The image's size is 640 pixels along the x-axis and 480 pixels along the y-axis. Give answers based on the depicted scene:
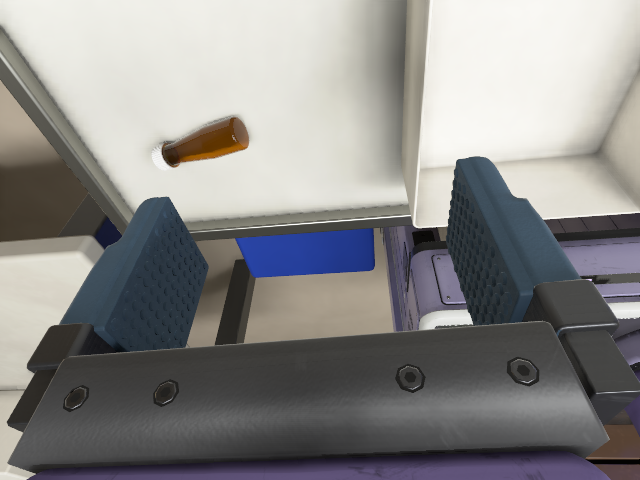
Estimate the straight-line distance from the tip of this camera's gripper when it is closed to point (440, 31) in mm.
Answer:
355

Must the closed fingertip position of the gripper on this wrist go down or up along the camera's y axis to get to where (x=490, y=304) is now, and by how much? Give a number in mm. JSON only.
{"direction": "down", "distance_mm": 24}

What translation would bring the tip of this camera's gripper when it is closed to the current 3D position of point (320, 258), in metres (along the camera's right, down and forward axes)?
(0.003, 0.068, 1.060)

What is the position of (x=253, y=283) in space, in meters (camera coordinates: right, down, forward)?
(-0.348, 0.227, 1.887)

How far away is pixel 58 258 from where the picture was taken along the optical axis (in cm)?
69.9

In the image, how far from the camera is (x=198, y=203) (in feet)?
1.90

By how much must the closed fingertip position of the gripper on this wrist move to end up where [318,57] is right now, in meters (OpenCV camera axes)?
(0.000, -0.200, 0.278)

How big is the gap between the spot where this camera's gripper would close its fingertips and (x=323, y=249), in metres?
1.03

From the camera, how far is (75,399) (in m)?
0.07

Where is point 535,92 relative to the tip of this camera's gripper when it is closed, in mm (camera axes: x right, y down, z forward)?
(257, -168, 297)

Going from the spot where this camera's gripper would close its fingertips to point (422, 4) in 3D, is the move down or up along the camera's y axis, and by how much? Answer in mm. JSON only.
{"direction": "up", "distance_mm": 181}

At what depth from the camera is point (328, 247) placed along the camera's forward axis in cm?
114.9

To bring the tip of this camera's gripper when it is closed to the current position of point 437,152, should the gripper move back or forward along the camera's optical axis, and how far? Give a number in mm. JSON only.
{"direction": "forward", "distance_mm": 362}

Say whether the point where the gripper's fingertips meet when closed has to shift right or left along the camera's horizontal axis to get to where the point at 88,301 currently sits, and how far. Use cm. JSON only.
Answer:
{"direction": "left", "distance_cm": 5.8}

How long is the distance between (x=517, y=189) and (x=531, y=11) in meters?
0.19

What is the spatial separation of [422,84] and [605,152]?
0.32m

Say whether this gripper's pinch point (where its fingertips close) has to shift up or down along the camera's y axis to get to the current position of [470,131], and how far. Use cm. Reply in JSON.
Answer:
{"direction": "up", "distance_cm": 13.3}

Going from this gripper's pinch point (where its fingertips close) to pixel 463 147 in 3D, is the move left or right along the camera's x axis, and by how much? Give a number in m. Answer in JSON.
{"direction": "right", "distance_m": 0.195}

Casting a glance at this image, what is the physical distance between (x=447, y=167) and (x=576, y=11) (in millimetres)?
207

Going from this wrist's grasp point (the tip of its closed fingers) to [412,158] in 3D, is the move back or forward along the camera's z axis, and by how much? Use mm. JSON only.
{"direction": "forward", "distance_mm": 267}
